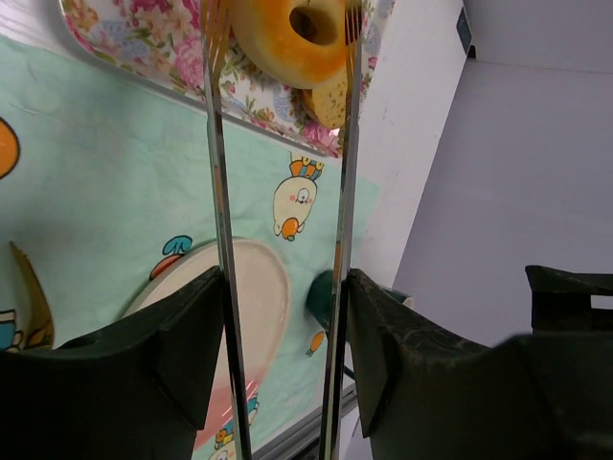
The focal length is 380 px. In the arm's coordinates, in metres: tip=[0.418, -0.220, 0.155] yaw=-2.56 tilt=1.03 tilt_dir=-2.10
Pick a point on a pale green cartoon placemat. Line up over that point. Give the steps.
Pale green cartoon placemat: pixel (105, 189)
Where the gripper would land: (100, 201)
Offset right in the image ≈ 0.005 m
Offset up in the image ≈ 0.005 m
Image right, in the arm's axes = (cos(yaw), sin(yaw)) = (cos(-2.56), sin(-2.56)) = (-0.836, -0.549)
Image up, in the arm's axes = (-sin(yaw), cos(yaw)) = (0.549, -0.836)
Move = offset right × image right + offset up × image up = 0.005 × (-0.836, -0.549) + 0.005 × (0.549, -0.836) = (-0.001, -0.007) m
Goal = tip + move = (0.418, -0.220) + (-0.001, -0.007) = (0.417, -0.227) m
Distance to move = √((-0.001)² + (-0.007)²) = 0.007 m
Lined up before the move (within 0.02 m)? 0.007 < 0.02, so yes
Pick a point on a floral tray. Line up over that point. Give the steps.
Floral tray: pixel (147, 37)
Where the gripper would land: (100, 201)
Offset right in the image ≈ 0.046 m
Offset up in the image ≈ 0.083 m
Image right, in the arm's axes = (cos(yaw), sin(yaw)) = (cos(-2.56), sin(-2.56)) = (-0.836, -0.549)
Image up, in the arm's axes = (-sin(yaw), cos(yaw)) = (0.549, -0.836)
Move = offset right × image right + offset up × image up = 0.046 × (-0.836, -0.549) + 0.083 × (0.549, -0.836) = (0.007, -0.095) m
Goal = tip + move = (0.418, -0.220) + (0.007, -0.095) = (0.425, -0.315) m
Distance to move = √(0.007² + (-0.095)²) = 0.095 m
Lined up before the move (within 0.02 m)? 0.095 ≥ 0.02, so no
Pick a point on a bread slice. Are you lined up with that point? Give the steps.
Bread slice: pixel (324, 101)
Where the gripper would land: (100, 201)
Offset right in the image ≈ 0.189 m
Offset up in the image ≈ 0.033 m
Image right, in the arm's axes = (cos(yaw), sin(yaw)) = (cos(-2.56), sin(-2.56)) = (-0.836, -0.549)
Image up, in the arm's axes = (-sin(yaw), cos(yaw)) = (0.549, -0.836)
Move = offset right × image right + offset up × image up = 0.189 × (-0.836, -0.549) + 0.033 × (0.549, -0.836) = (-0.140, -0.131) m
Goal = tip + move = (0.418, -0.220) + (-0.140, -0.131) = (0.278, -0.351) m
Distance to move = √((-0.140)² + (-0.131)²) = 0.192 m
Lined up (within 0.02 m)? 0.192 ≥ 0.02, so no
